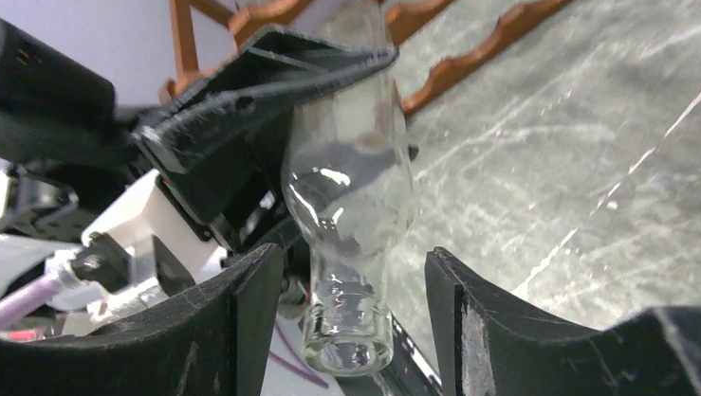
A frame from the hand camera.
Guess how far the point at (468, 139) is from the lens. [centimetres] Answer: Around 49.3 cm.
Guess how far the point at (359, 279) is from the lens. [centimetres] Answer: Around 16.2 cm.
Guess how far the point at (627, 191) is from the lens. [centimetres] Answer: Around 37.5 cm.
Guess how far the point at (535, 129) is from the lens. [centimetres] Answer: Around 44.4 cm.
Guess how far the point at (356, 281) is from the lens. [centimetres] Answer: Around 16.1 cm.
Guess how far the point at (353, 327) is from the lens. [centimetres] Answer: Around 14.8 cm.
